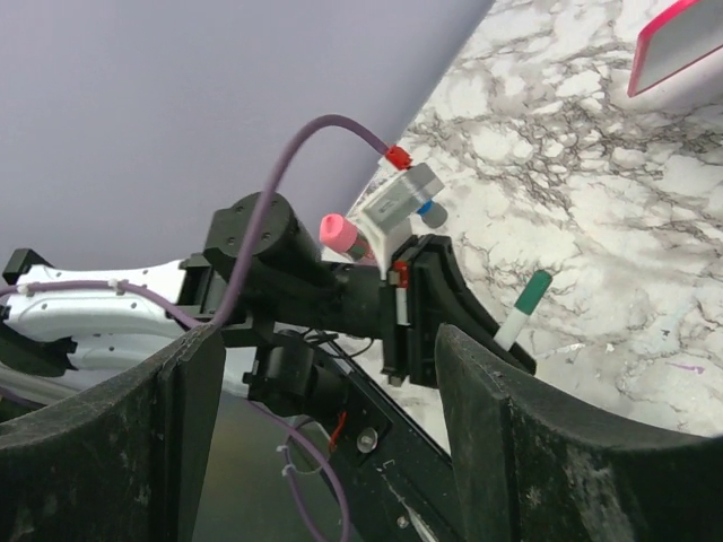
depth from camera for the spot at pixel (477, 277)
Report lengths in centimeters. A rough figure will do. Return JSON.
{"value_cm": 59}
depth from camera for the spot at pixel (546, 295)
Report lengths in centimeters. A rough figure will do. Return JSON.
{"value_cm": 52}
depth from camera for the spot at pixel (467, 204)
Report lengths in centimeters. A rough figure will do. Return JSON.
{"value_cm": 66}
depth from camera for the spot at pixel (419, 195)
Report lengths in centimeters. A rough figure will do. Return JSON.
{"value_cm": 31}
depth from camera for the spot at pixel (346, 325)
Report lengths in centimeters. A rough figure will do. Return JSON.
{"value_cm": 38}
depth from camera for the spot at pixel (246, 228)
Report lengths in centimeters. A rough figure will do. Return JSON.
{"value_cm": 34}
